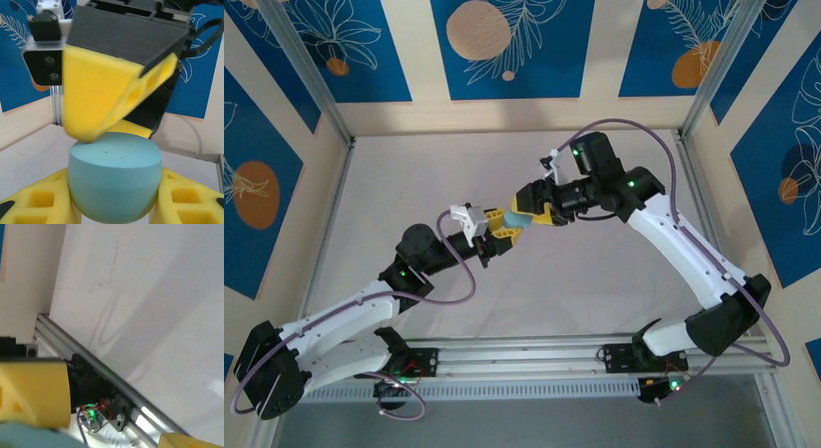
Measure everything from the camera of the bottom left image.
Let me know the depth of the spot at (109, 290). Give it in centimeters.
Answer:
Somewhere near 54.4cm.
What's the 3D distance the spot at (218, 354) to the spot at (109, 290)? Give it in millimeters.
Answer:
240mm
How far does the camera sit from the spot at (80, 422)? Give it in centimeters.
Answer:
Roughly 62.1cm.
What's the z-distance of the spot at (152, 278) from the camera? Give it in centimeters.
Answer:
It's roughly 46.5cm from the lens.
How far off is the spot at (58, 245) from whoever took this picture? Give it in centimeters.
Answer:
Estimated at 72.0cm.
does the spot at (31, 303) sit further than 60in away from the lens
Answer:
Nope
